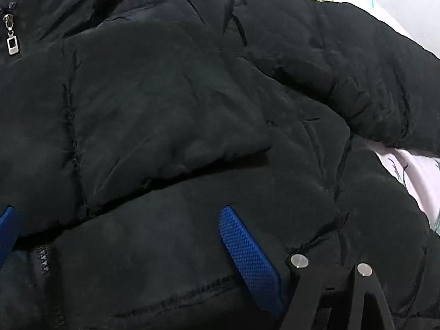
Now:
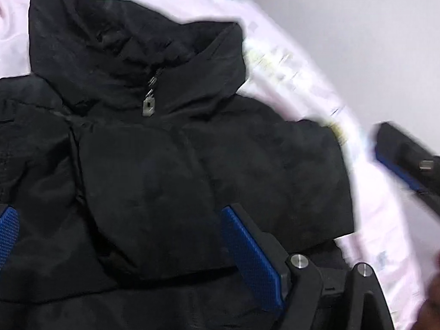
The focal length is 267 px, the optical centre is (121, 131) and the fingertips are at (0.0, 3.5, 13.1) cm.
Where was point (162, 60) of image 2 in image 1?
out of view
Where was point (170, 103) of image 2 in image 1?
[37, 30]
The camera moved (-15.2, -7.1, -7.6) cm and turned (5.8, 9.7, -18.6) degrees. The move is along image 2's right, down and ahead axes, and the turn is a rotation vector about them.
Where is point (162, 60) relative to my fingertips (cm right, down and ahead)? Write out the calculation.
Same point in image 1: out of view, so can't triangulate
Estimated depth ≈ 33.7 cm
Right of the camera ≈ 5.4 cm
Down from the camera ≈ -9.3 cm
From the fingertips = (right, down, depth) - fingertips = (5.4, -9.3, 33.7) - (0.0, 3.5, 13.1) = (5.4, -12.8, 20.6) cm
Would closing now pinch that exact spot? no
